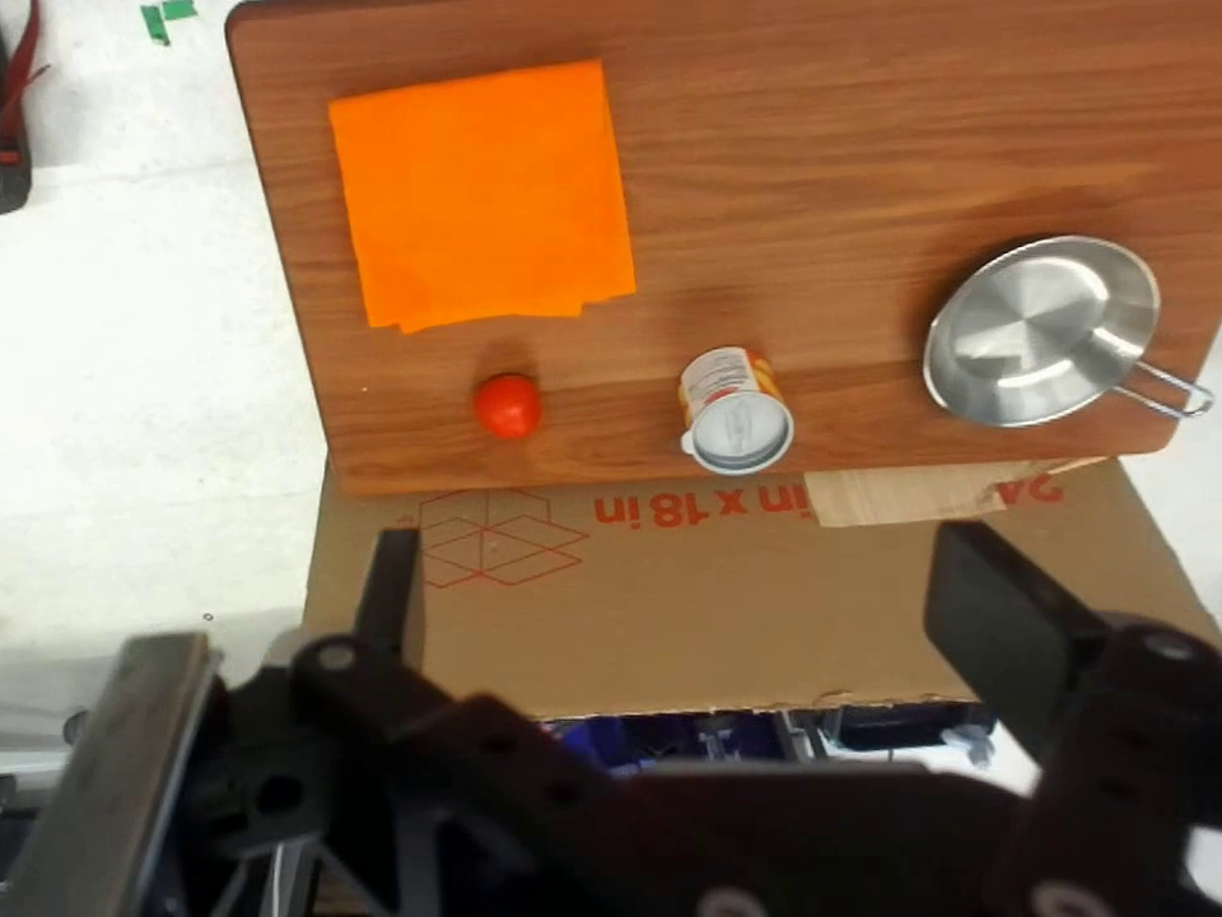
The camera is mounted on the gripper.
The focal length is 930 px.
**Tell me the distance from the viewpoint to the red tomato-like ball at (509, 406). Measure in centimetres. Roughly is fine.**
~61 centimetres

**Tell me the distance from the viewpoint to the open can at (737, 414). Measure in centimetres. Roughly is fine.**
~56 centimetres

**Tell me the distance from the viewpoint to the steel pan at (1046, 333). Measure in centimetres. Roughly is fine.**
~57 centimetres

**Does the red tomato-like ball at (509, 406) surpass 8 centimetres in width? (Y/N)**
N

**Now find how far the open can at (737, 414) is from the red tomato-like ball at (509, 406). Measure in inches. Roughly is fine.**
~6 inches

